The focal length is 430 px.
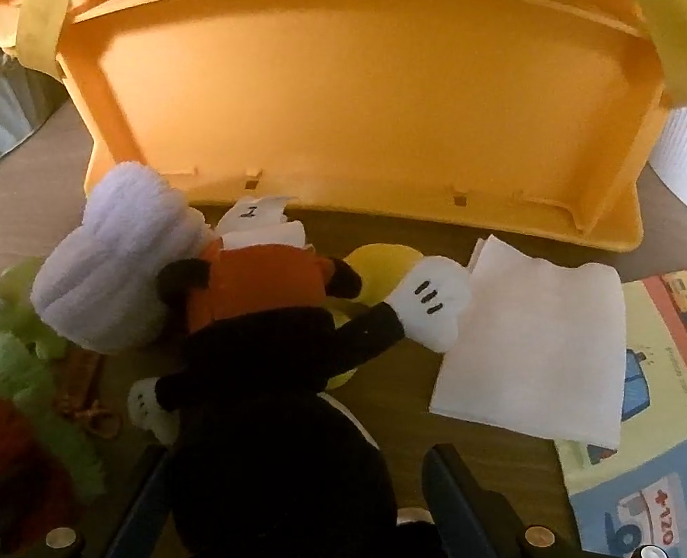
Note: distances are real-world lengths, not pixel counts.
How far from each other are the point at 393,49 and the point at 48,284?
0.430 ft

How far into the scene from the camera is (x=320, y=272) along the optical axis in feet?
0.395

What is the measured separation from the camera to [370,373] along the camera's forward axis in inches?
6.07

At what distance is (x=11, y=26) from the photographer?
108mm

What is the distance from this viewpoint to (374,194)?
185 millimetres

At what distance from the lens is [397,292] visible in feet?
0.393

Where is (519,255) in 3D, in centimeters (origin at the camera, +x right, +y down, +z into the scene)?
(7.6, -1.2, 17.6)

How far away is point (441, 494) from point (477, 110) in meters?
0.130

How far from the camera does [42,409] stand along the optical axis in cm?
11.1

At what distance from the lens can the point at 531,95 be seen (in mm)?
137

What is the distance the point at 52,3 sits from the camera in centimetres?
9.7

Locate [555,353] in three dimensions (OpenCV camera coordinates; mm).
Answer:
(82, 26, 149)

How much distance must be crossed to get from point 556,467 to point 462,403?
0.045m

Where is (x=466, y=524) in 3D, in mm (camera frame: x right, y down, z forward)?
(27, 49, 75)

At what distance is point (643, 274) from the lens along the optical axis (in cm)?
17.9

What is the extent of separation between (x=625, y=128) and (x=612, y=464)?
12.4 centimetres

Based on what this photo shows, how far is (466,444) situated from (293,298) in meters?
0.081

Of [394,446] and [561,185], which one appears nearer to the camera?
[394,446]

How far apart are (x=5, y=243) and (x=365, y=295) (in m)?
0.224

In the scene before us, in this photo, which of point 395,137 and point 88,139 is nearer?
point 395,137

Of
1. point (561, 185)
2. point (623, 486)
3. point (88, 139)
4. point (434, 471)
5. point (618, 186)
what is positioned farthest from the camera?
point (88, 139)

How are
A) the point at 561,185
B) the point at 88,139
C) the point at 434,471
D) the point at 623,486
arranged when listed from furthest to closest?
the point at 88,139 → the point at 561,185 → the point at 623,486 → the point at 434,471
